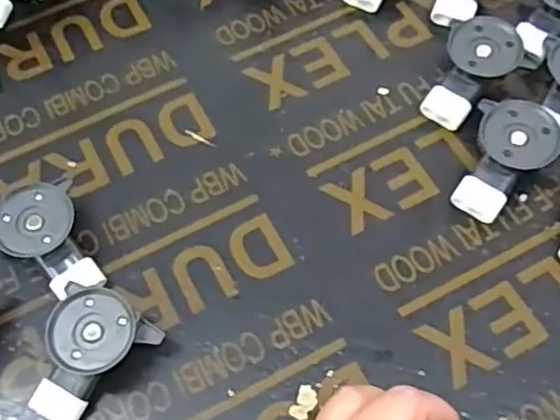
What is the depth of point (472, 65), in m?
0.376
